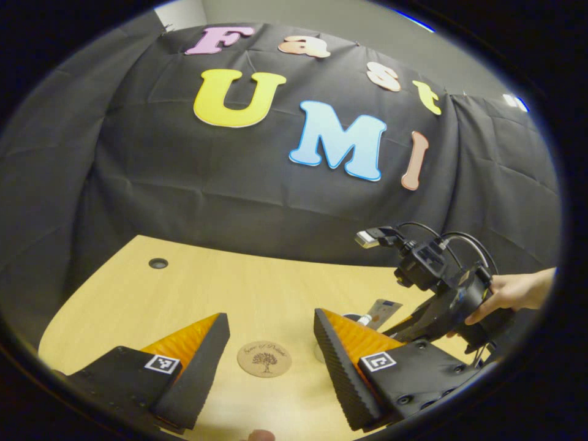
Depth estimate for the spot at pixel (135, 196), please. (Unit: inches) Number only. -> 23.9
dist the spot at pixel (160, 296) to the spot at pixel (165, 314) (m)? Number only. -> 0.065
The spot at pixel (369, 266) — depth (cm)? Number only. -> 91.8
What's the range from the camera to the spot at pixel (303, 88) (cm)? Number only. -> 63.8
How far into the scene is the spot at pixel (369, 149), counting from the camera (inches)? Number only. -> 29.5
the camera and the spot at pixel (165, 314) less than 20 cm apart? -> no
